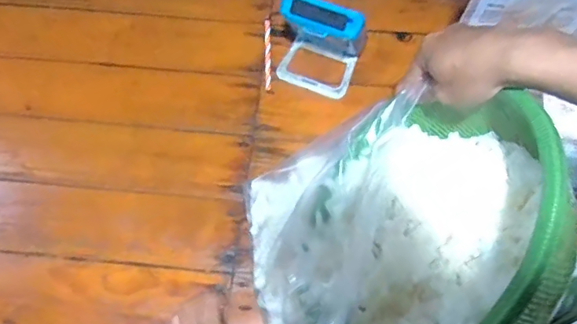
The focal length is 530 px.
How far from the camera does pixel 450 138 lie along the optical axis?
1.772ft

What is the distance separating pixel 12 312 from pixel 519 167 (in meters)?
0.559

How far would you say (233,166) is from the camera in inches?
26.00

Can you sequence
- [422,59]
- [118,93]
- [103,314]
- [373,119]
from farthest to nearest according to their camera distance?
[118,93] > [103,314] > [373,119] > [422,59]

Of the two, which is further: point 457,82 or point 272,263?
point 272,263

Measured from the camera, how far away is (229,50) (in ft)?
2.374

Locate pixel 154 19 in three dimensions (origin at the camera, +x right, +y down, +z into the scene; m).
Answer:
(-0.186, -0.198, 0.731)

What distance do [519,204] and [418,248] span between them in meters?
0.095

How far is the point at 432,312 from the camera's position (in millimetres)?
471

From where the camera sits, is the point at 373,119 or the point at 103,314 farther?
the point at 103,314

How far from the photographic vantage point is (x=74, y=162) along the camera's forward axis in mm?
665

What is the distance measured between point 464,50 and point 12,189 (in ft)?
1.787

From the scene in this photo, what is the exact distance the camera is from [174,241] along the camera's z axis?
2.066ft

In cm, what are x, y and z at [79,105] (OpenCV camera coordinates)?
(-27.3, -7.4, 68.9)

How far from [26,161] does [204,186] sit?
0.749 ft

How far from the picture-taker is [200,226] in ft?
2.082

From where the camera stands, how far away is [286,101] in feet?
2.274

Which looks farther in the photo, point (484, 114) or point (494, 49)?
point (484, 114)

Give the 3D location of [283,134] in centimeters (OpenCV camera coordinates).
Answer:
(-0.7, -3.6, 67.7)

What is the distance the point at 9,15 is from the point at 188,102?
28.7 centimetres

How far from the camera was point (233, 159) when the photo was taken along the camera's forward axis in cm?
66.4

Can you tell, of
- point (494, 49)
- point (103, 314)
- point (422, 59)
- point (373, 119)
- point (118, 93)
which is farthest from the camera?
point (118, 93)

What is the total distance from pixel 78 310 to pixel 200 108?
28.3 centimetres
